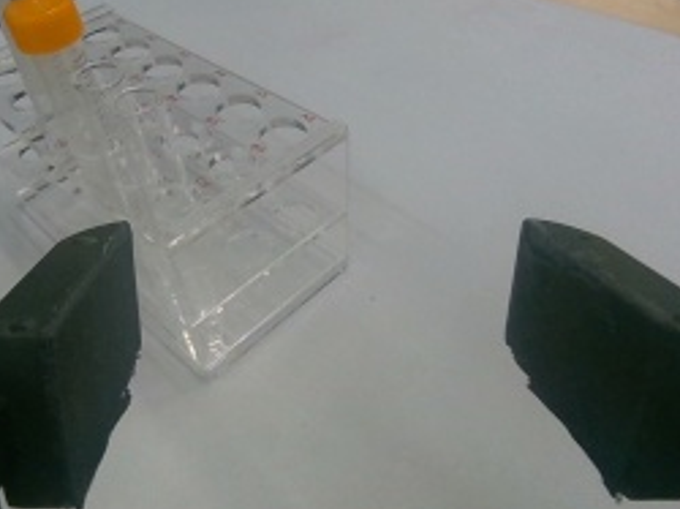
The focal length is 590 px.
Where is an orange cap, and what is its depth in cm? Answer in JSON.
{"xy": [44, 23], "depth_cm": 16.8}
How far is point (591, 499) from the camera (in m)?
0.183
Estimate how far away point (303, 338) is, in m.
0.233
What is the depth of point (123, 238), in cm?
9.5
